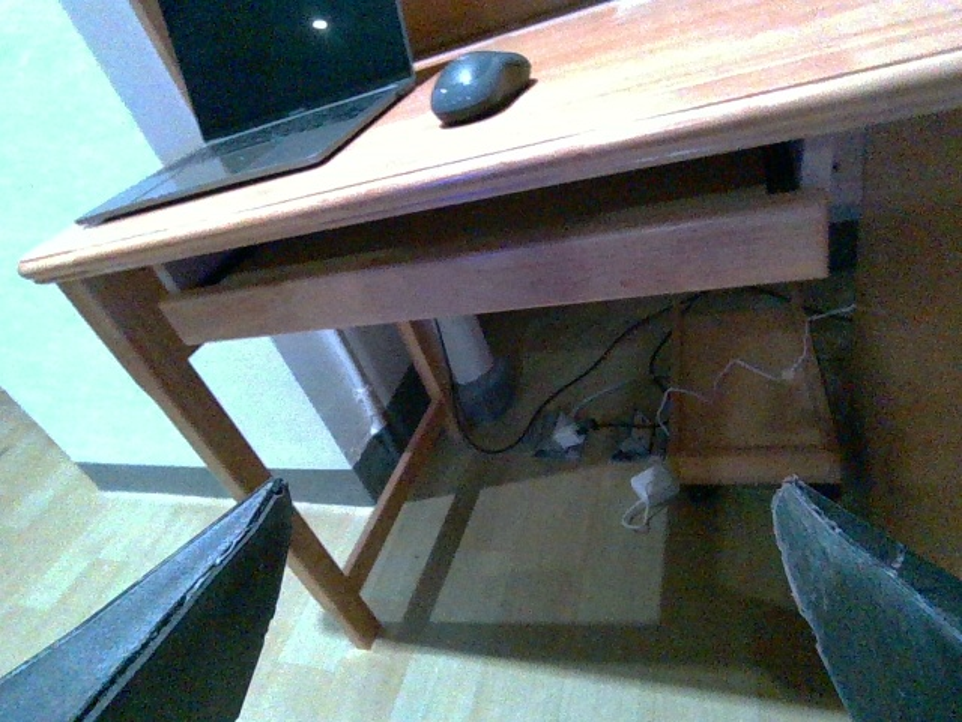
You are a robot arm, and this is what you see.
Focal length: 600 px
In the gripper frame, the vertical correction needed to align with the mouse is 1.3 inches up.
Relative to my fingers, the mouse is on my left.
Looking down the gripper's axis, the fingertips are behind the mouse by 14.7 inches.
